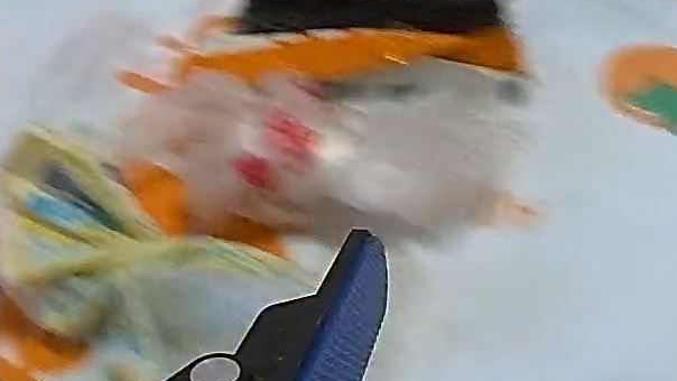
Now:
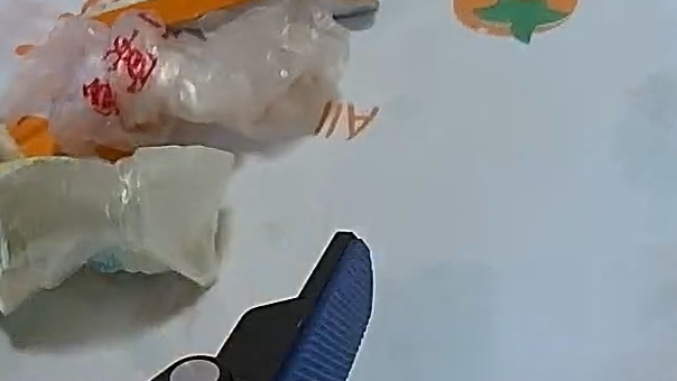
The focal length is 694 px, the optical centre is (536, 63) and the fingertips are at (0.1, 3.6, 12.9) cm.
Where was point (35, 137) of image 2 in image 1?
[151, 188]
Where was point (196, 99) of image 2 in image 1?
[367, 189]
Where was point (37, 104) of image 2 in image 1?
[157, 154]
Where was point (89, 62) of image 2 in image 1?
[238, 130]
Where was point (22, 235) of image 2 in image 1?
[176, 337]
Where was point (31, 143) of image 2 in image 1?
[151, 199]
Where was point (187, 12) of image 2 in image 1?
[328, 67]
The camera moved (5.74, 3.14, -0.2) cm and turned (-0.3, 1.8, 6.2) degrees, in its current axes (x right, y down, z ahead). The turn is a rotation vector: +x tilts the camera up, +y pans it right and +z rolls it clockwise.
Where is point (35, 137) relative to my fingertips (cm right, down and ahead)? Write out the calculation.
Same point in image 1: (151, 188)
Lens distortion: too large to triangulate
Estimated depth: about 21.2 cm
Right of the camera: about -19.1 cm
Down from the camera: about 2.8 cm
Offset = (right, down, depth) - fingertips = (-19.1, 2.8, 21.2) - (0.1, 3.6, 12.9) = (-19.2, -0.8, 8.3) cm
Between the fingers? no
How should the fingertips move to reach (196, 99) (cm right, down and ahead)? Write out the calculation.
Same point in image 1: (367, 189)
Lens distortion: too large to triangulate
Estimated depth: about 20.6 cm
Right of the camera: about -11.1 cm
Down from the camera: about 1.2 cm
Offset = (right, down, depth) - fingertips = (-11.1, 1.2, 20.6) - (0.1, 3.6, 12.9) = (-11.2, -2.4, 7.7) cm
Between the fingers? no
